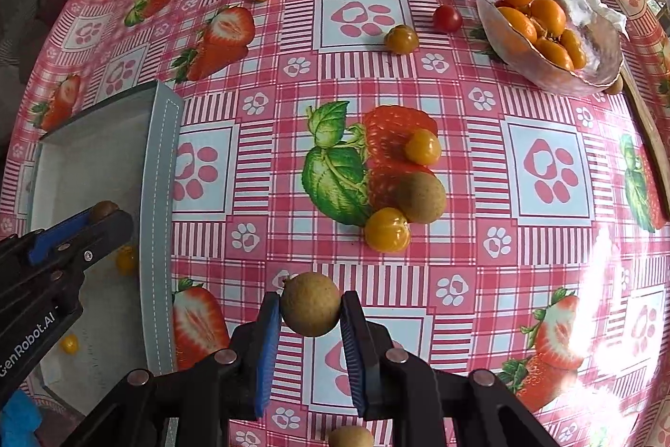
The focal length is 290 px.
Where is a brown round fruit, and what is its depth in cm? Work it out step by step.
Position in the image: (309, 302)
Edges: (307, 336), (313, 272)
Span in pixels = √((313 − 307)² + (336 − 272)²) = 64 px
Physical span ≈ 2.6 cm
Distance = focal length × physical span / span in pixels = 290 × 2.6 / 64 = 11.8 cm
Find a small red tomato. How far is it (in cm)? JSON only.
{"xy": [447, 19], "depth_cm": 15.3}
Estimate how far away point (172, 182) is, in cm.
19.9
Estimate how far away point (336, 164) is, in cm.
17.6
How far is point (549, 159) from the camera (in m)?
0.14
